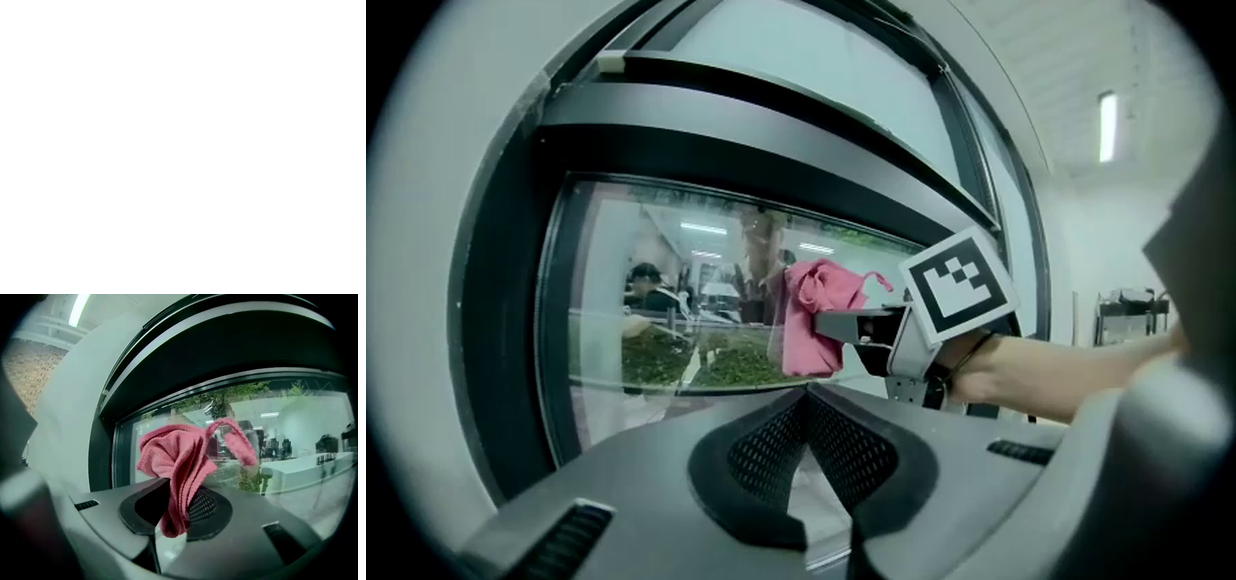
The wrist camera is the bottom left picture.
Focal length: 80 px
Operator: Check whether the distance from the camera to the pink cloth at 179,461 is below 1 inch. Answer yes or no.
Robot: no
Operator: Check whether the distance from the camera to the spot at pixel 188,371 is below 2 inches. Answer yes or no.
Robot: no
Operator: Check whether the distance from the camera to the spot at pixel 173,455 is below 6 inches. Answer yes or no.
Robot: yes
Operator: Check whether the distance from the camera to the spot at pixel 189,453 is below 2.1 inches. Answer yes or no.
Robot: no
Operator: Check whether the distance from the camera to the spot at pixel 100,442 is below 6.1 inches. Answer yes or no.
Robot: no
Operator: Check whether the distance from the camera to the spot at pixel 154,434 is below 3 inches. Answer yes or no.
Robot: no
